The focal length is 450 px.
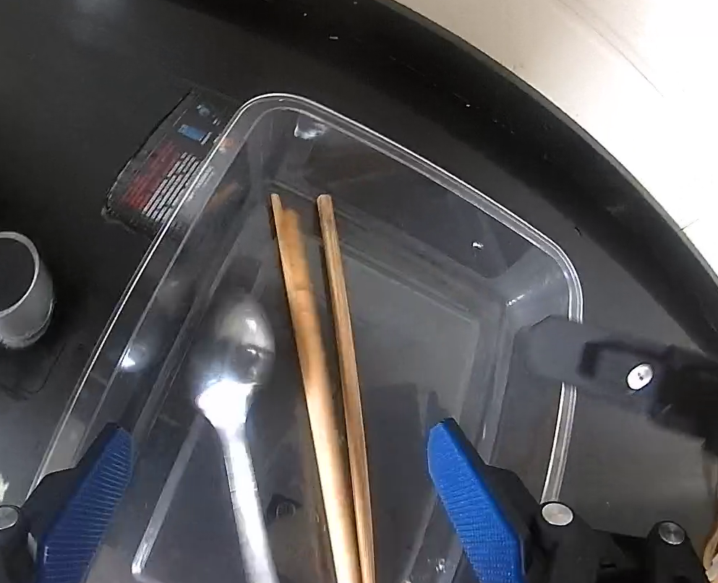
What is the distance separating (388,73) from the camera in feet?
1.00

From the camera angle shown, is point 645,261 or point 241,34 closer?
point 241,34

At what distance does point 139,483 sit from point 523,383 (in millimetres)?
207

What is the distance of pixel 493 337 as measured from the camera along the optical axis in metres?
0.26

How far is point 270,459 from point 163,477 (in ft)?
0.16

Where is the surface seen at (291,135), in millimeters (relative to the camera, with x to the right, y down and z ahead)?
(-31, -77, 205)

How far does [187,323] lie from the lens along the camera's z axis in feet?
0.60

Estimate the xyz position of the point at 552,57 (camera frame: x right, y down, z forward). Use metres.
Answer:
(0.155, -0.177, 0.280)

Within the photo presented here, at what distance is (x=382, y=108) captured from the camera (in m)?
0.29

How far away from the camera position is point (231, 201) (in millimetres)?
205

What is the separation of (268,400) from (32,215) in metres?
0.15

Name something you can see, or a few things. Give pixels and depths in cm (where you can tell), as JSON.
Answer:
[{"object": "short metal cylinder", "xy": [3, 295], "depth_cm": 12.4}, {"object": "metal spoon", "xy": [245, 461], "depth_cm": 17.6}, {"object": "clear plastic container", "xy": [433, 346]}, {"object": "black stovetop", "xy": [71, 79], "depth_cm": 20.1}]

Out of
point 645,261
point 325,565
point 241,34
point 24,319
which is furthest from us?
point 645,261

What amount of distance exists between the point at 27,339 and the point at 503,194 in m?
0.31

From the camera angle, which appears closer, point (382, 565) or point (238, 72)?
point (382, 565)

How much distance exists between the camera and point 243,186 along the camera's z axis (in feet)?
0.69

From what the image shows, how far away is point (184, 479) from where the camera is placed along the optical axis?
0.16m

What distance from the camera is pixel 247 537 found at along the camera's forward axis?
165 mm
